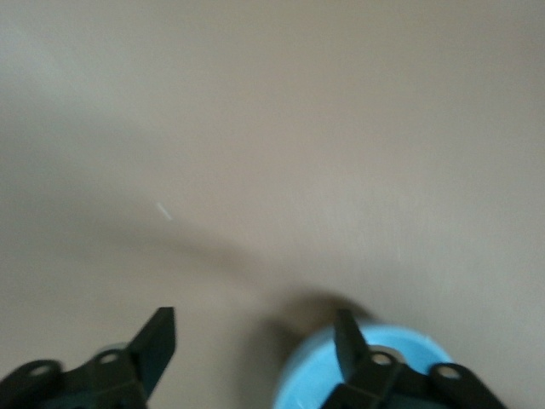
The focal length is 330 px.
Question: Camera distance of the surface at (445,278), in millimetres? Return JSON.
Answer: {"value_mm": 264}

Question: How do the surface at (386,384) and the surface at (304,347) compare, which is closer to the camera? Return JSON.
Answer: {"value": "surface at (386,384)"}

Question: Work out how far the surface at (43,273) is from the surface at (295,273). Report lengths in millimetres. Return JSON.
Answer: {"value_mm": 161}

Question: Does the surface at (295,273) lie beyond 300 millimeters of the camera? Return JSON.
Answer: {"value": false}

